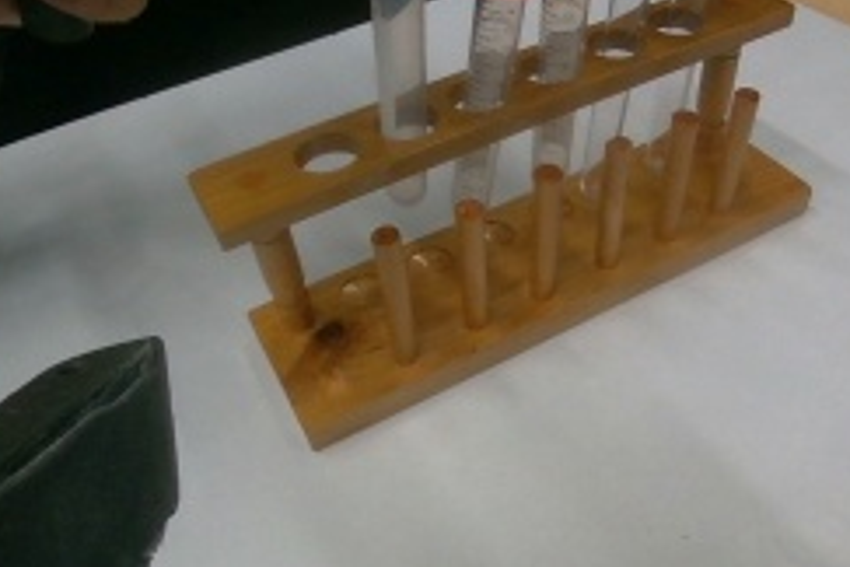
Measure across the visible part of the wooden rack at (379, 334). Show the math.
True size ≈ 20.9 cm
Opposite edges: (257, 309), (754, 92)
Apparent size = √((754 − 257)² + (309 − 92)²) = 542 px
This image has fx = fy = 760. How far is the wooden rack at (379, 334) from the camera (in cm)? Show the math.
Depth = focal length × true size / apparent size = 760 × 20.9 / 542 = 29.3 cm
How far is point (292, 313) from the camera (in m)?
0.288
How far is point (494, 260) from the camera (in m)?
0.314
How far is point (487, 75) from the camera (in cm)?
26.1
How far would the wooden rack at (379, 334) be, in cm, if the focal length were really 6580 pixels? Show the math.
Depth = focal length × true size / apparent size = 6580 × 20.9 / 542 = 253.7 cm
